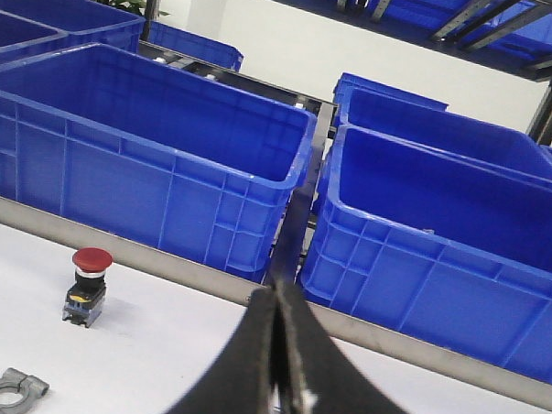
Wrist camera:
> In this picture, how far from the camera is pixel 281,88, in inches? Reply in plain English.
From the lens, pixel 281,88 is about 59.0 inches away.
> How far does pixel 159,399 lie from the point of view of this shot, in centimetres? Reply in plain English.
Pixel 159,399 has a depth from the camera of 42.7 centimetres.
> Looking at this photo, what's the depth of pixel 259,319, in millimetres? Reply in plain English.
Looking through the camera, pixel 259,319 is about 94 millimetres away.
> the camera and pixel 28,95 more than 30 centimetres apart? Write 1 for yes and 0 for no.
1
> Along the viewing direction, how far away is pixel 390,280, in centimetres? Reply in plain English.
From the viewpoint of this photo, pixel 390,280 is 56.0 centimetres away.
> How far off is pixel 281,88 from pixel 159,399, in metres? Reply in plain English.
Between pixel 159,399 and pixel 281,88, the distance is 1.224 metres.
